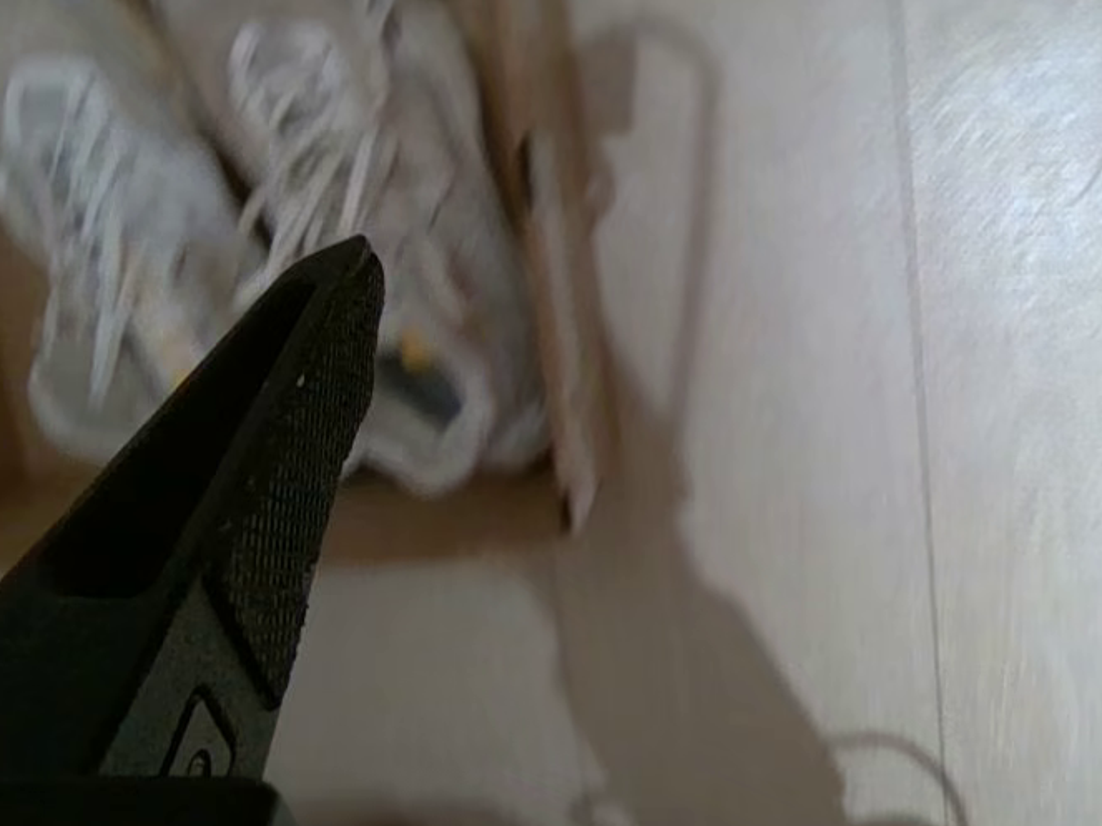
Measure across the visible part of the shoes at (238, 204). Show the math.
Physical size ~ 20.4 cm
Edge pixels: (34, 257), (482, 143)
Size in the image = sqrt((482 - 34)**2 + (257 - 143)**2) = 462 px
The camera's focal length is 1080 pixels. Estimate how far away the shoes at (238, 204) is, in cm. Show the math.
Distance from the camera = focal length * physical size / size in the image = 1080 * 20.4 / 462 = 47.7 cm
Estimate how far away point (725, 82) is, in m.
0.527
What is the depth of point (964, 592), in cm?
58.7
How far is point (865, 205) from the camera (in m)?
0.538
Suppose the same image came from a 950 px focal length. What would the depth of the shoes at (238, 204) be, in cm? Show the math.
Distance from the camera = focal length * physical size / size in the image = 950 * 20.4 / 462 = 41.9 cm
